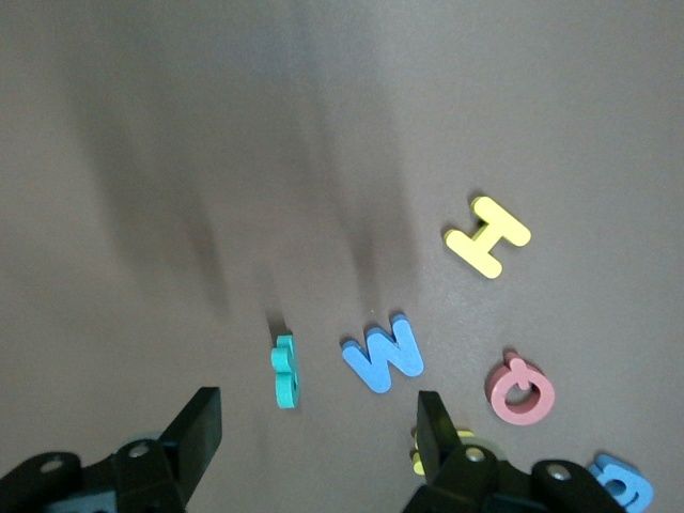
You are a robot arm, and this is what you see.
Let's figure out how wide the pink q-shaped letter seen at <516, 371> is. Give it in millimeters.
36 mm.
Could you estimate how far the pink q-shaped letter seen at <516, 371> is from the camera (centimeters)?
21.2 cm.
